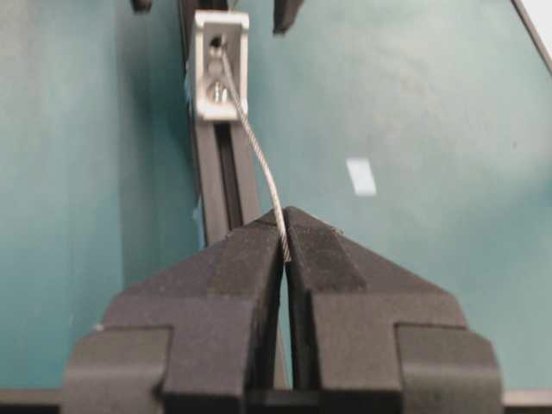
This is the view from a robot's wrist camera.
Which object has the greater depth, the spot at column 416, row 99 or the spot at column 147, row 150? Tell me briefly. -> The spot at column 416, row 99 sits farther back.
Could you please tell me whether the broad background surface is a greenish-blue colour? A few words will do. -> Yes, it is greenish-blue.
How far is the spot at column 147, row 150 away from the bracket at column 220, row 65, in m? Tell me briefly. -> The distance is about 0.051 m.
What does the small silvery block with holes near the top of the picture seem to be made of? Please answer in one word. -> Metal
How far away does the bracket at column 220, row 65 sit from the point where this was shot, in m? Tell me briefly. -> I'd say 0.206 m.
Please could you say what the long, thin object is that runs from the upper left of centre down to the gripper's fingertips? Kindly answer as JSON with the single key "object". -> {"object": "wire"}
